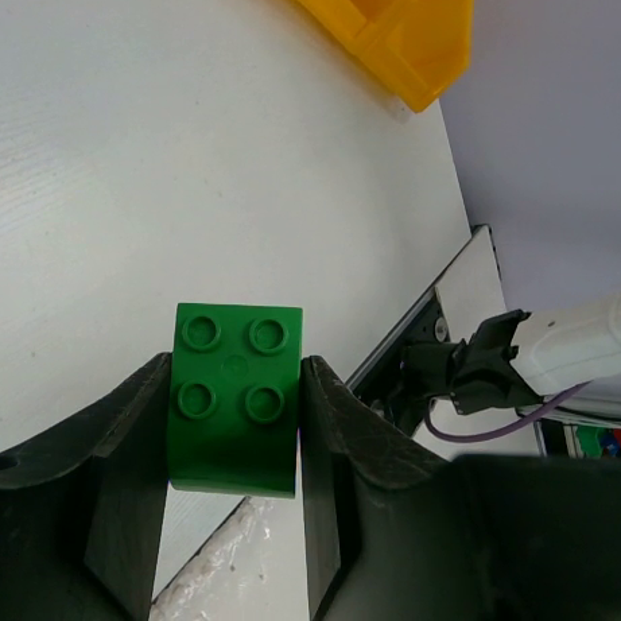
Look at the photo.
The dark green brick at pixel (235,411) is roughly 1.2 in across.
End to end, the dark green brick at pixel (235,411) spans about 1.8 in.
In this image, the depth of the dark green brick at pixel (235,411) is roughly 5.0 in.
